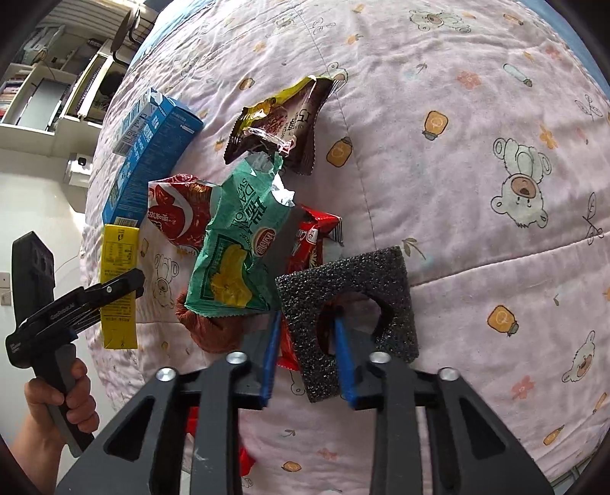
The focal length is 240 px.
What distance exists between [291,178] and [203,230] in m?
0.077

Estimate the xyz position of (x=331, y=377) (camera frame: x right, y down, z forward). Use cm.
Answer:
(1.4, 6.0, 10.4)

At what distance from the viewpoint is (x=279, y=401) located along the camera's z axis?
159 mm

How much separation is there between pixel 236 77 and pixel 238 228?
0.655ft

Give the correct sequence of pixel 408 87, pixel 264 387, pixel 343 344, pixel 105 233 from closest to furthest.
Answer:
pixel 264 387
pixel 343 344
pixel 408 87
pixel 105 233

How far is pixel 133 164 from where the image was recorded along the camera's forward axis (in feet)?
0.625

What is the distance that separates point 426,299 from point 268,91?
21.3cm

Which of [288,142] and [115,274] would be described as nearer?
[288,142]

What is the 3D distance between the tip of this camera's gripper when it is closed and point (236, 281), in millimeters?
48

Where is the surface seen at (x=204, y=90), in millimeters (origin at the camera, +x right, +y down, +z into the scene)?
(-123, -207, 218)

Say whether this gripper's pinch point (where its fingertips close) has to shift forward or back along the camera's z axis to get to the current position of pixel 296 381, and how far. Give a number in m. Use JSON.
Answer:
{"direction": "forward", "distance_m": 0.024}

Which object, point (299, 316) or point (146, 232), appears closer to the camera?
point (299, 316)

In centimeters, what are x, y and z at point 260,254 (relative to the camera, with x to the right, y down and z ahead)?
(-2.4, -0.1, 12.9)

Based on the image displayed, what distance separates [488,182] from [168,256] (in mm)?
278

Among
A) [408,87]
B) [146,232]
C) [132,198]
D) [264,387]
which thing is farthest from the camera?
[146,232]

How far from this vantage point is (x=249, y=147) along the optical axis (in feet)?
0.498

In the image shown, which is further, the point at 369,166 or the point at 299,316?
the point at 369,166

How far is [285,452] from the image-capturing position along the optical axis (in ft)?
0.520

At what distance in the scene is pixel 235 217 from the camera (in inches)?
4.87

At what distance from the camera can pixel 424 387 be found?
64mm

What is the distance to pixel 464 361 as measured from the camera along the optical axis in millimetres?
107

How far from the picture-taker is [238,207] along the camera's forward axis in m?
0.121

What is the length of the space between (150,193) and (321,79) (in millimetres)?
156

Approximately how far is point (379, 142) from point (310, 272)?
96mm

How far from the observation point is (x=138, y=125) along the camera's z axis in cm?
24.6

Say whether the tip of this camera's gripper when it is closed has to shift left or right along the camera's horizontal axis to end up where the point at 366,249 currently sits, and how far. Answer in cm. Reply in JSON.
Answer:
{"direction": "right", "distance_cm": 3.7}

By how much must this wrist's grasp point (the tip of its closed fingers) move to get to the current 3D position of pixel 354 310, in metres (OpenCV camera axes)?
(0.031, -0.002, 0.012)
